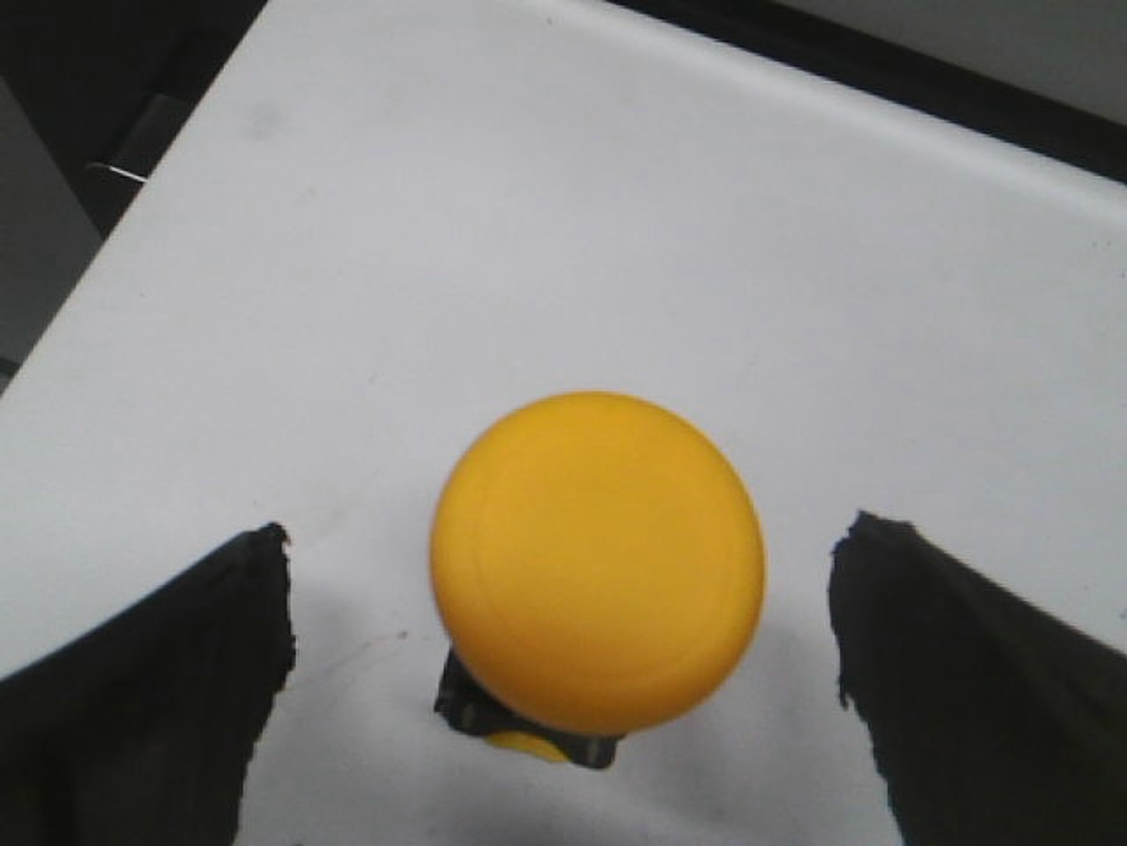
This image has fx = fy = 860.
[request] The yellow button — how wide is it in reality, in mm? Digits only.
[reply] 38
